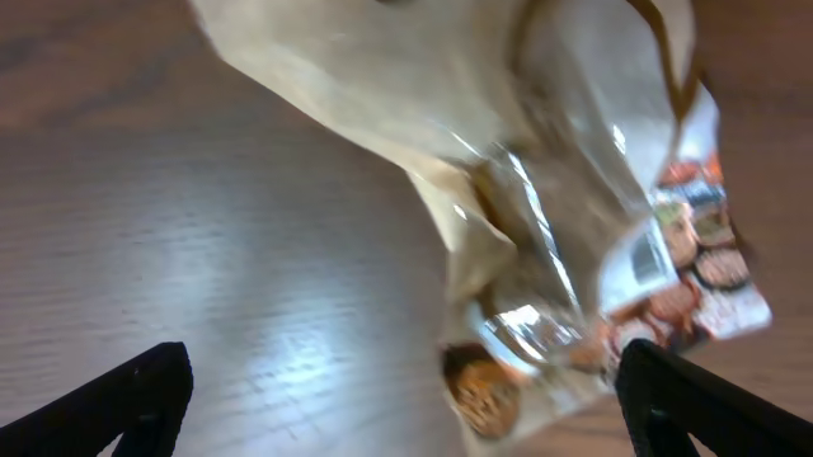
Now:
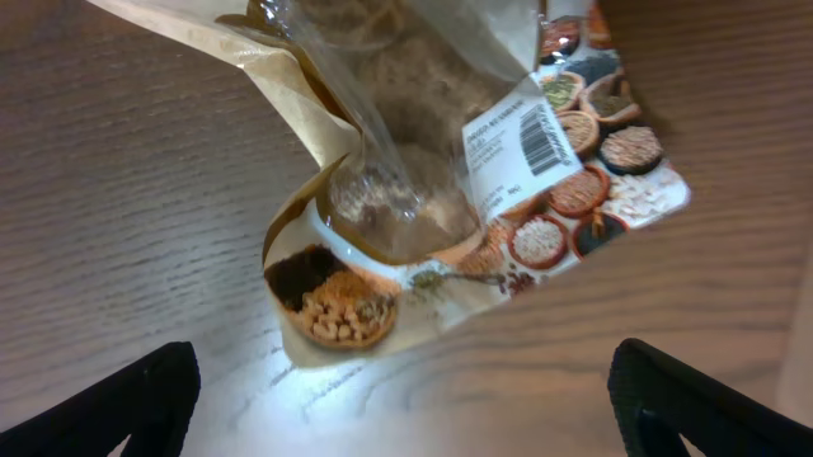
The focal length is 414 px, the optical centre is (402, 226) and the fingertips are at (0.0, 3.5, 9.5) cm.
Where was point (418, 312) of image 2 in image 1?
[538, 398]
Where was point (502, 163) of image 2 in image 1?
[613, 271]
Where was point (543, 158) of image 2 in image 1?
[647, 269]
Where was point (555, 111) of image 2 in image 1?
[663, 231]
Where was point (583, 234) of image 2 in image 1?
[673, 336]
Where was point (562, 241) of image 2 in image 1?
[654, 340]
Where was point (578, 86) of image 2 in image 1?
[686, 212]
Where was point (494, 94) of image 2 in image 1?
[627, 224]
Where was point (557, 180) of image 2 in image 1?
[656, 289]
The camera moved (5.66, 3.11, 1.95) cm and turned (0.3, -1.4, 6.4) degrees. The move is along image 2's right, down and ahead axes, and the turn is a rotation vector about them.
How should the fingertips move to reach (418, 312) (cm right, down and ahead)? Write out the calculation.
Match in image 1: (538, 398)
Lens distortion: small
With the camera's turn undone = (538, 398) rotated by (-0.3, 1.4, -6.4) degrees = (568, 385)
Parallax in x = 568 − 418 = 150 px
Pixels from centre = 568 − 402 = 166 px
Depth = (focal length × move right − pixels from centre × move ahead) / parallax = (414 × 5.66 − 166 × 1.95) / 150 = (2343.24 − 323.7) / 150 = 2019.54 / 150 = 13.5 cm
Right of the camera = (x − centre x) × depth / focal length = (418 − 402) × 13.5 / 414 = 0.5 cm
Down from the camera = (y − centre y) × depth / focal length = (312 − 226) × 13.5 / 414 = 2.8 cm
From the fingertips = (right, down, depth) − fingertips = (0.5, 2.8, 13.5) − (0.0, 3.5, 9.5) = (0.5, -0.7, 4.0) cm
Between the fingers? no
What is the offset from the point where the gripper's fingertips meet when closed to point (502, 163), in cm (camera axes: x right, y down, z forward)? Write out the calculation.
Match in image 1: (613, 271)
Lens distortion: small
With the camera's turn undone = (613, 271) rotated by (-0.3, 1.4, -6.4) degrees = (630, 249)
Parallax in x = 630 − 502 = 128 px
Pixels from centre = 630 − 402 = 228 px
Depth = (focal length × move right − pixels from centre × move ahead) / parallax = (414 × 5.66 − 228 × 1.95) / 128 = (2343.24 − 444.6) / 128 = 1898.64 / 128 = 14.8 cm
Right of the camera = (x − centre x) × depth / focal length = (502 − 402) × 14.8 / 414 = 3.6 cm
Down from the camera = (y − centre y) × depth / focal length = (163 − 226) × 14.8 / 414 = -2.3 cm
From the fingertips = (right, down, depth) − fingertips = (3.6, -2.3, 14.8) − (0.0, 3.5, 9.5) = (3.6, -5.8, 5.3) cm
Between the fingers? no
